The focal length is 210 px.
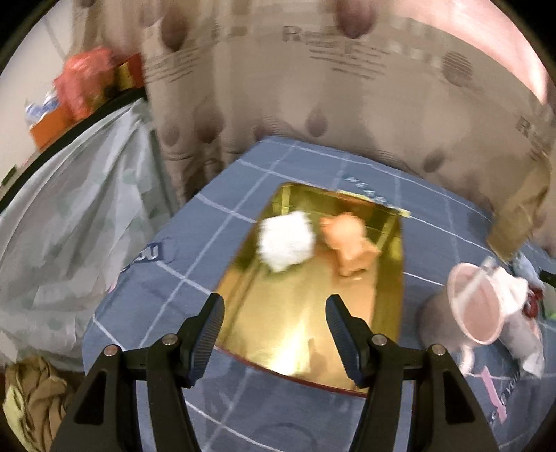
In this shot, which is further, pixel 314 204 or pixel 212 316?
pixel 314 204

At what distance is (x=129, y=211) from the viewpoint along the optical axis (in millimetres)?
539

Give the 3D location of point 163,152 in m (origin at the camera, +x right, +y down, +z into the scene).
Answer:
(-0.314, -0.248, 0.510)

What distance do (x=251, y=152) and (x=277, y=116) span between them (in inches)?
5.25

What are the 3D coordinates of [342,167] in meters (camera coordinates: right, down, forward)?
(0.143, -0.151, 0.412)

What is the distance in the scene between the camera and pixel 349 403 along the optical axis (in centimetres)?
15.5

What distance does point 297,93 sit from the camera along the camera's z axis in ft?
1.306

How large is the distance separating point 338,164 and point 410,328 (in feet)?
1.134

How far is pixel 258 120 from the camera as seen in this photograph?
50.4 cm

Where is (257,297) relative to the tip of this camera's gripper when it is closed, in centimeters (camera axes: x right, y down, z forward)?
(-1.9, 3.1, 10.6)

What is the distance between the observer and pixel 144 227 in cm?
59.3

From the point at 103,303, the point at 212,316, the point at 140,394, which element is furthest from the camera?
the point at 103,303

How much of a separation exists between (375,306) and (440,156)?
39.0 cm

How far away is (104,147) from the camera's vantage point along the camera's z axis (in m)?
0.429

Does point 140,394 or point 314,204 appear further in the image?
point 314,204

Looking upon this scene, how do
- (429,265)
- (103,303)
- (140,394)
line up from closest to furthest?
(140,394) → (103,303) → (429,265)

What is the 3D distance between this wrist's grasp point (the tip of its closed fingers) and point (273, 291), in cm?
11.4

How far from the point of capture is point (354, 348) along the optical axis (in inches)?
2.80

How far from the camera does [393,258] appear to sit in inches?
9.30

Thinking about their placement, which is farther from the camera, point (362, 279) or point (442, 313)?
point (362, 279)

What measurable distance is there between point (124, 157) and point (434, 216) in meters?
0.803

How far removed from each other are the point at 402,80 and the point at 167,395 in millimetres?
508

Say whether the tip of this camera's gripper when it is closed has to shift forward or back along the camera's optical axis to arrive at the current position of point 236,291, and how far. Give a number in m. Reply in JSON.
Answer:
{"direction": "forward", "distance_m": 0.100}

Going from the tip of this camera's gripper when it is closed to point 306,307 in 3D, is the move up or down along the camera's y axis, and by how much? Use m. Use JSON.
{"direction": "down", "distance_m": 0.042}

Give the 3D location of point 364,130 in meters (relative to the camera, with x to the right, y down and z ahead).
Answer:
(0.200, -0.241, 0.397)

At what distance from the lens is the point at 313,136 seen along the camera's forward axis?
468 mm

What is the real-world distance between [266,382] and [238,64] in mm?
568
